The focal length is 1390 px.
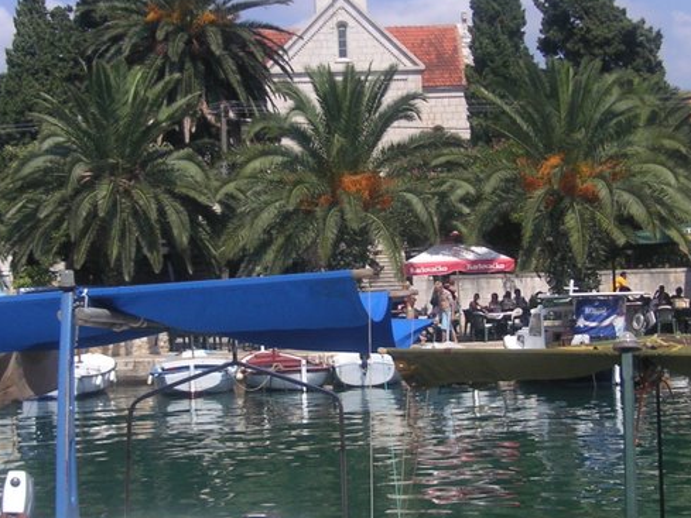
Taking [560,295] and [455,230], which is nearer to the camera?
[560,295]

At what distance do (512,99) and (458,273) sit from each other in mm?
6464

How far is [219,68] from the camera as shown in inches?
1747

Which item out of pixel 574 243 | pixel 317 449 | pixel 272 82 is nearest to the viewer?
pixel 317 449

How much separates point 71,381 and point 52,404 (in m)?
27.6

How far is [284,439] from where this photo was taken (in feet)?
85.6

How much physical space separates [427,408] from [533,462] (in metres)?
8.43

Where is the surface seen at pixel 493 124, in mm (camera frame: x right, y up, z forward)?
(3866, 3497, 36297)

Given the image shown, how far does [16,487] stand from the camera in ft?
30.7

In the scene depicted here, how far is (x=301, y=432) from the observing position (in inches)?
1069

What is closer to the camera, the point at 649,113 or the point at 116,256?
the point at 116,256

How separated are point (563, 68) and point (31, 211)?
556 inches

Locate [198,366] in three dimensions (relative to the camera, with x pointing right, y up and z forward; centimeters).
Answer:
(-329, -240, 3106)

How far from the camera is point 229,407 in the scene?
3237 centimetres

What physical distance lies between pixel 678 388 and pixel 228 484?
15515 mm

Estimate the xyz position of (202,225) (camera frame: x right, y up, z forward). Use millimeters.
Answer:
(-3885, 922, 37814)

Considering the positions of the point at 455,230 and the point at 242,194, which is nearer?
the point at 242,194

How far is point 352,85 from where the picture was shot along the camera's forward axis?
33.9m

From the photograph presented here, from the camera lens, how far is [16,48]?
197 feet

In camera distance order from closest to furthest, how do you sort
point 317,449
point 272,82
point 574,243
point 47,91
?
1. point 317,449
2. point 574,243
3. point 272,82
4. point 47,91

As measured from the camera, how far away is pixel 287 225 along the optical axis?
34511 mm

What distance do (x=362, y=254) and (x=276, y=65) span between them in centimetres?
1773

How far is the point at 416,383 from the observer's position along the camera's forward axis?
997 centimetres
